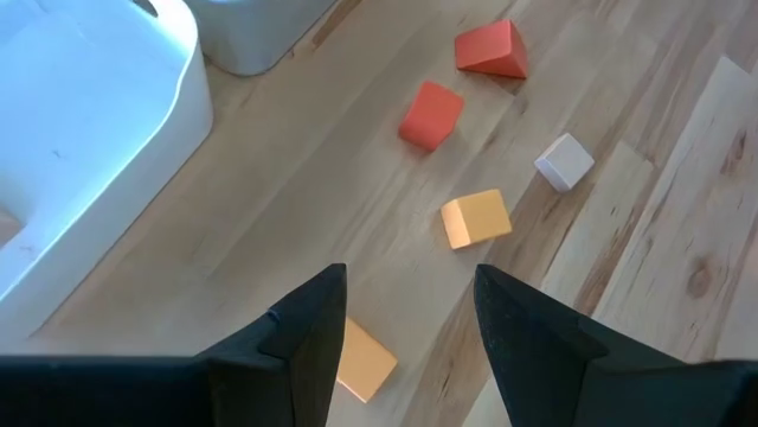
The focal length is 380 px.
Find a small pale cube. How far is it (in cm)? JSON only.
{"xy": [564, 160], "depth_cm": 27.4}
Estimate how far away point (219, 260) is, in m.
0.23
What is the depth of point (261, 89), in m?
0.26
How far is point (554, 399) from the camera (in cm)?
6.7
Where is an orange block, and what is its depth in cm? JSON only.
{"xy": [360, 358], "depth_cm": 22.0}
